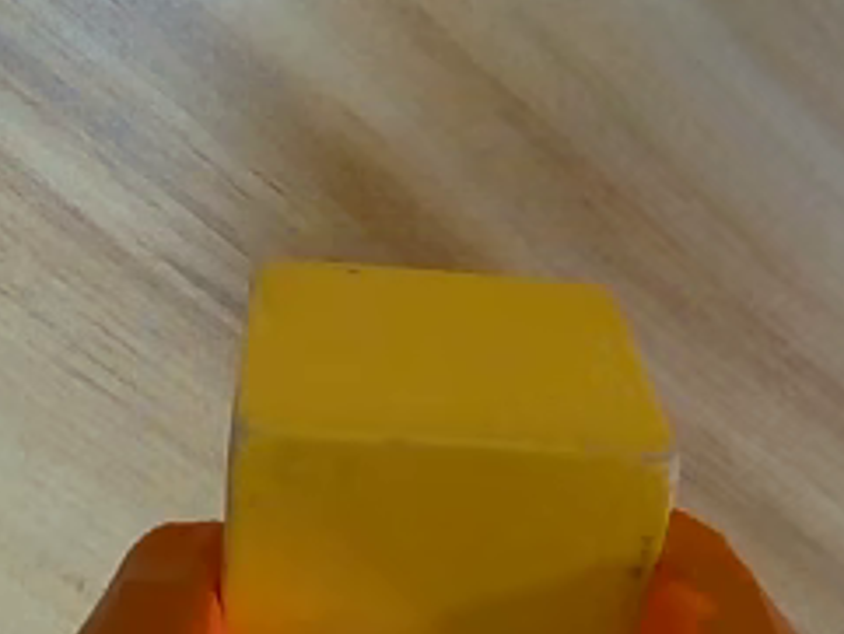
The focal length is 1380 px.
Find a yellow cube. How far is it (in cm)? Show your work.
Pixel: (450, 453)
Opposite edges: (230, 519), (656, 550)
Size in the image = sqrt((656 - 230)**2 + (550 - 519)**2) = 427 px
True size ~ 3.8 cm
Distance = focal length * true size / size in the image = 1380 * 3.8 / 427 = 12.3 cm
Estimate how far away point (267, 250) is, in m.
0.171
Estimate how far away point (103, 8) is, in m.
0.155
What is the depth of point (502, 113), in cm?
16.1
